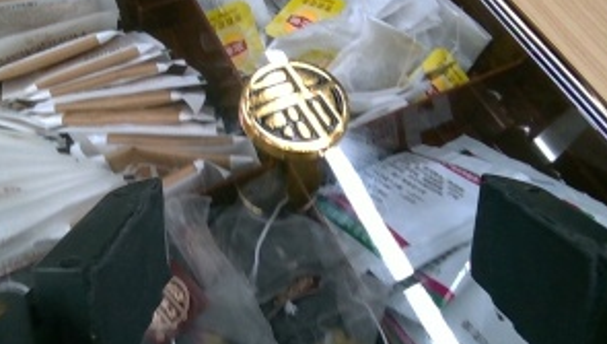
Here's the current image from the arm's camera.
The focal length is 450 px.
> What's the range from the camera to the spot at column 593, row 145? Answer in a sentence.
It's about 7.5 inches away.
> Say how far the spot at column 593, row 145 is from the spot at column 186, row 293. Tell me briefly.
6.8 inches
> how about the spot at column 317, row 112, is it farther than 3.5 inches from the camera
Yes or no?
yes
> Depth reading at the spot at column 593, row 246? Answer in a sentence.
Its depth is about 2.7 inches.
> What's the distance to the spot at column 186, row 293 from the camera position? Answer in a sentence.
It's 5.0 inches away.
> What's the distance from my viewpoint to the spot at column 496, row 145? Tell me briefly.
Approximately 8.9 inches.
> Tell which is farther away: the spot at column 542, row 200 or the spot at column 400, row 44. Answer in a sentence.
The spot at column 400, row 44 is farther.
